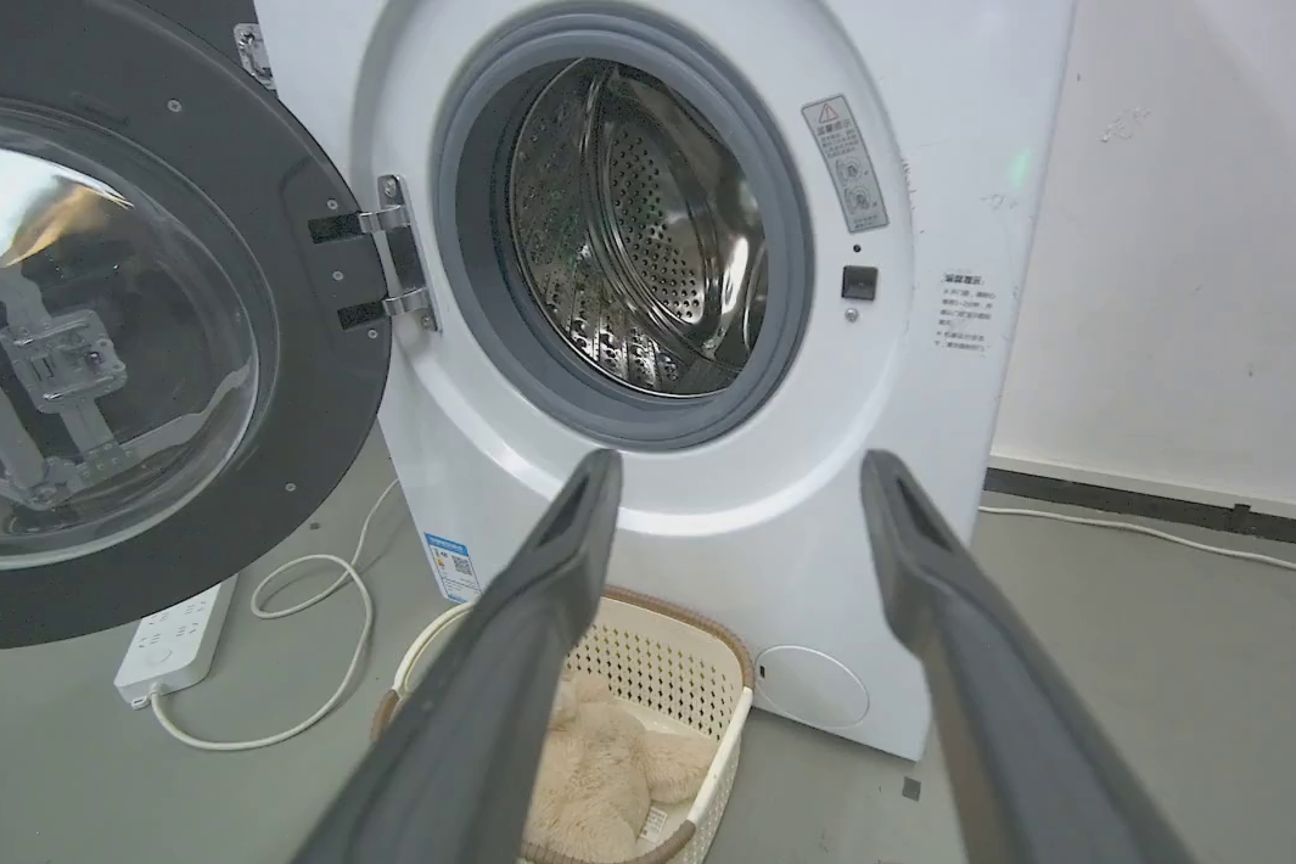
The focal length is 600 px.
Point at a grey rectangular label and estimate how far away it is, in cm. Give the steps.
Location: (831, 123)
Edge pixels: (822, 99), (873, 228)
Apparent size = sqrt((873 - 822)**2 + (228 - 99)**2) = 139 px
Actual size ~ 8.1 cm
Depth = focal length * actual size / apparent size = 600 * 8.1 / 139 = 35.0 cm
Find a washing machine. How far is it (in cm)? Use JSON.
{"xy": [539, 229], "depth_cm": 59.4}
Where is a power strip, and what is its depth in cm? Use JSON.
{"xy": [167, 661], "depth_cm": 70.8}
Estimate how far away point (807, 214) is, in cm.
39.2
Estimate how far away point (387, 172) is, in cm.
51.2
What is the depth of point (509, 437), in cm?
60.1
